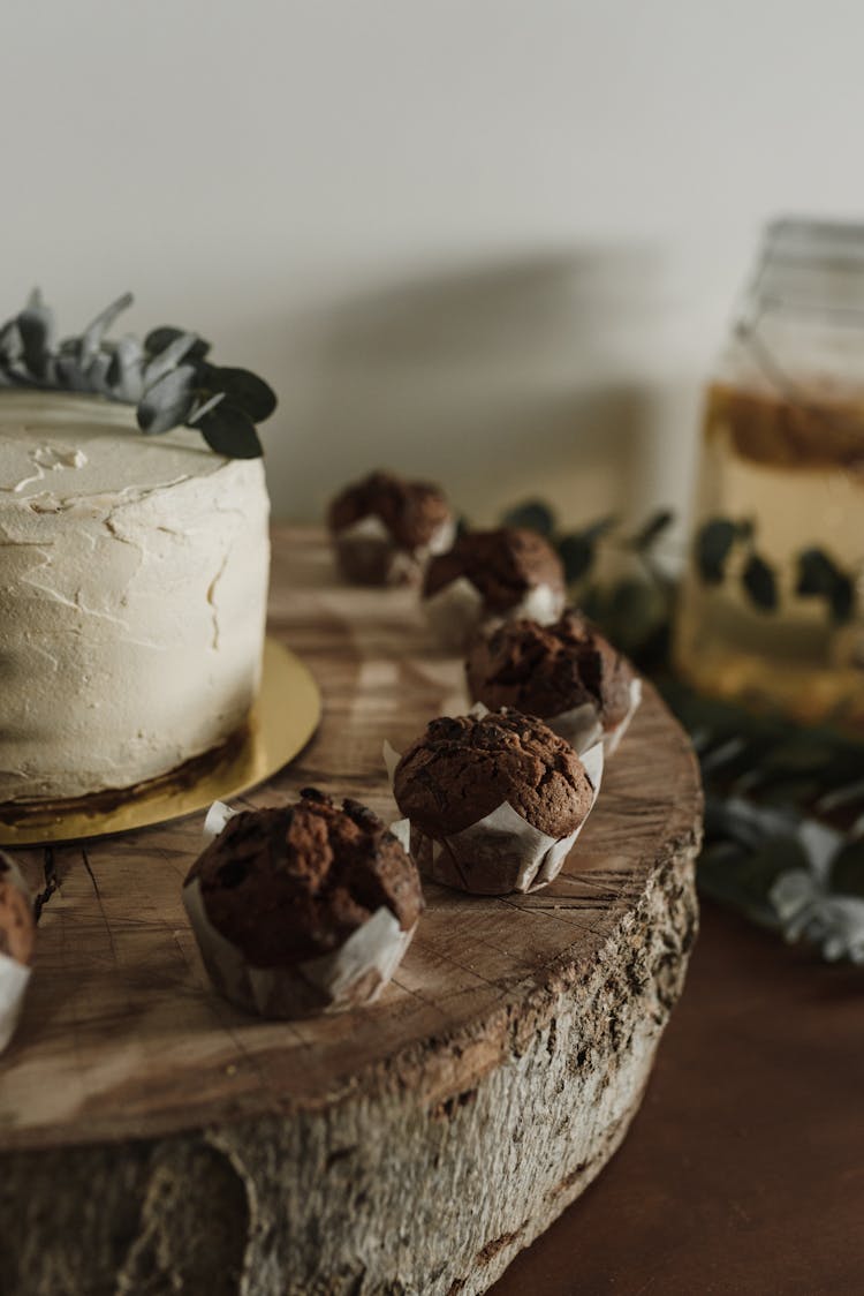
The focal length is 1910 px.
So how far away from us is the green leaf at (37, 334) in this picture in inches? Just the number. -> 27
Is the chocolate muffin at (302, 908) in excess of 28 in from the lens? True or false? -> False
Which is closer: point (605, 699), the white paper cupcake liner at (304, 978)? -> white paper cupcake liner at (304, 978)
